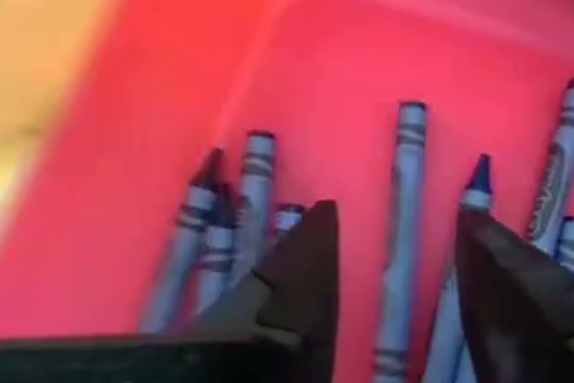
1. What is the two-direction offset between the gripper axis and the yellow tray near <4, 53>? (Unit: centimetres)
left by 11.5 centimetres, up by 2.1 centimetres
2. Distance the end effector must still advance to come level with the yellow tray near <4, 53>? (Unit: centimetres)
6.8 centimetres
